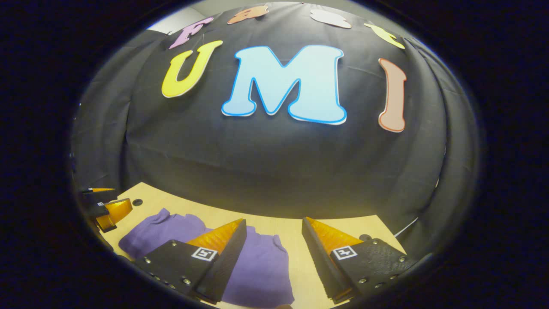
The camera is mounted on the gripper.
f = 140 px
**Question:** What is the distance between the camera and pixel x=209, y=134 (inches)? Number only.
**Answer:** 14.9

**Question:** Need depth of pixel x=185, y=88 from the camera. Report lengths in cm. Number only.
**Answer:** 34.5

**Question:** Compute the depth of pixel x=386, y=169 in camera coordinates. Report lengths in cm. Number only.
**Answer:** 36.1

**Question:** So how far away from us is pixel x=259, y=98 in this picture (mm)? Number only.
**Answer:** 332

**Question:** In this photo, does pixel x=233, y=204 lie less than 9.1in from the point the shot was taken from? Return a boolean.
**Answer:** false

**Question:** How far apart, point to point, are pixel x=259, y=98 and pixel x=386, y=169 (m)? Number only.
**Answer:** 0.481

